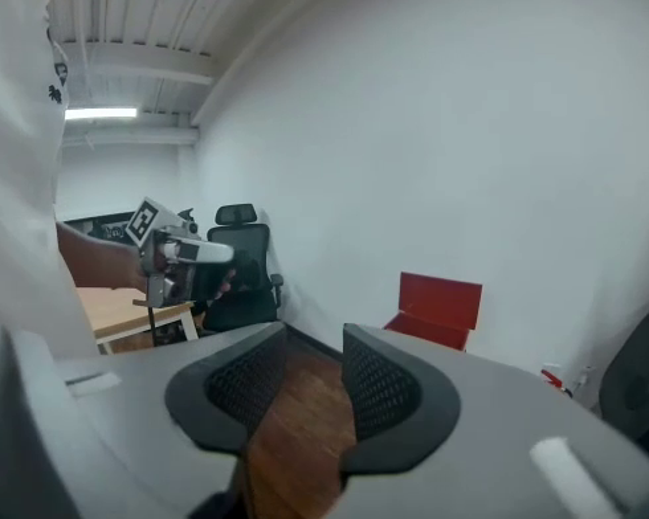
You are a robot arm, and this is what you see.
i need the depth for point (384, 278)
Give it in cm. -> Roughly 84 centimetres.
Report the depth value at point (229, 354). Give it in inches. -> Roughly 3 inches.
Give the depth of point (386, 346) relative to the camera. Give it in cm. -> Roughly 9 centimetres.
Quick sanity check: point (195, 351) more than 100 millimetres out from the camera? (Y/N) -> N.
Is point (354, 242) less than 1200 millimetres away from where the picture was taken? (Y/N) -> Y.
